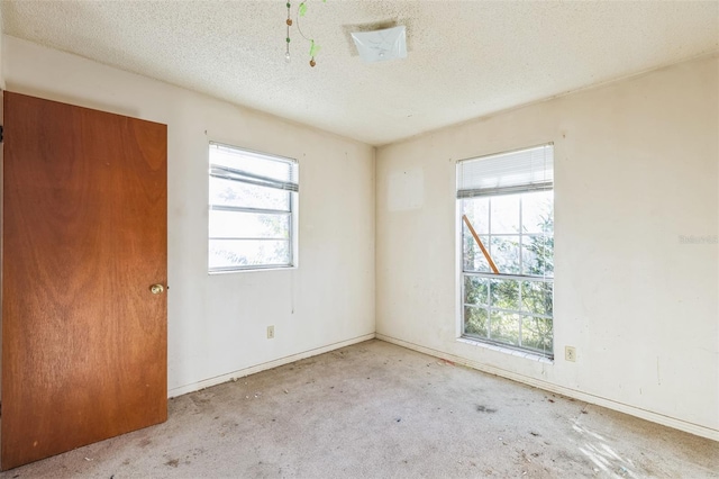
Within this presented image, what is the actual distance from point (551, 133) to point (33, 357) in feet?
12.6

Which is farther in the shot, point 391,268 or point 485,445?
point 391,268

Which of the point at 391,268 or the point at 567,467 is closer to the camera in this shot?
the point at 567,467

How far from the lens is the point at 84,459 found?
6.02ft

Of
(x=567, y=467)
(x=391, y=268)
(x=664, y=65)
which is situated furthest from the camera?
(x=391, y=268)

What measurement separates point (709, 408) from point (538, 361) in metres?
0.99

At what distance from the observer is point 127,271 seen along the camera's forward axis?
83.0 inches

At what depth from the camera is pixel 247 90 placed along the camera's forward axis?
261cm

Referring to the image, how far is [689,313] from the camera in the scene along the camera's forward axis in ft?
6.94

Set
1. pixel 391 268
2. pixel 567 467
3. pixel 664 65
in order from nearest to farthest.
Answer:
1. pixel 567 467
2. pixel 664 65
3. pixel 391 268

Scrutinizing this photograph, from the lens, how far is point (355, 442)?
6.54 feet

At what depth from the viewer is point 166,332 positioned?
88.5 inches

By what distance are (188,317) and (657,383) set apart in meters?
3.45

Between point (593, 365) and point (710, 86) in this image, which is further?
point (593, 365)

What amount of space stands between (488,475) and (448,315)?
176 cm

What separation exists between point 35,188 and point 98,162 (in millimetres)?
337

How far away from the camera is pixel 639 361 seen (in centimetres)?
228

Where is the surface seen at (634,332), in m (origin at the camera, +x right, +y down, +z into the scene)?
(1.95, 0.66, 2.31)

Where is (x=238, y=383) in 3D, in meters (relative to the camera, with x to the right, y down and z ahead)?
(-1.04, 1.24, 2.79)

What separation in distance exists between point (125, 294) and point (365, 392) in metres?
1.88

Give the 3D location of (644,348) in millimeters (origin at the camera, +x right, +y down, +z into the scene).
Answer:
(1987, 757, 2270)

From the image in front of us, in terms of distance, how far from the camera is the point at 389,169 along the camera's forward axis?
3998 mm

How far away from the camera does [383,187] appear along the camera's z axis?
4.07 m
